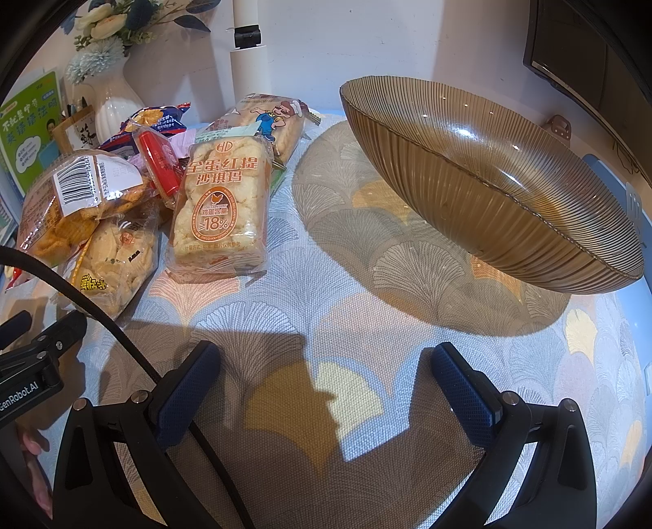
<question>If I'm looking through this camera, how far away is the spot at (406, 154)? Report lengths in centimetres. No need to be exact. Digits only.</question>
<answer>9</answer>
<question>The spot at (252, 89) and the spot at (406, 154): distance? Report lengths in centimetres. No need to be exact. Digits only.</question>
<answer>26</answer>
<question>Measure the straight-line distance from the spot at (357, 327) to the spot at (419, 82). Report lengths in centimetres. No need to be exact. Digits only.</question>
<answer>24</answer>
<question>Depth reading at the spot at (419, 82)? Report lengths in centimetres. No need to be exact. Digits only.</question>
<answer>18</answer>
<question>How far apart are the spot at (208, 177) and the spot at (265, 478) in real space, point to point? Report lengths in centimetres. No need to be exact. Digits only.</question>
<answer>15</answer>
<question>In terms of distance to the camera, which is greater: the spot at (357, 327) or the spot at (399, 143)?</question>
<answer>spot at (357, 327)</answer>
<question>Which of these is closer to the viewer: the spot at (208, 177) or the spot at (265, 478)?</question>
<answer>spot at (265, 478)</answer>
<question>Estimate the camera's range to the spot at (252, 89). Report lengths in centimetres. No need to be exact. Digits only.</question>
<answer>24</answer>
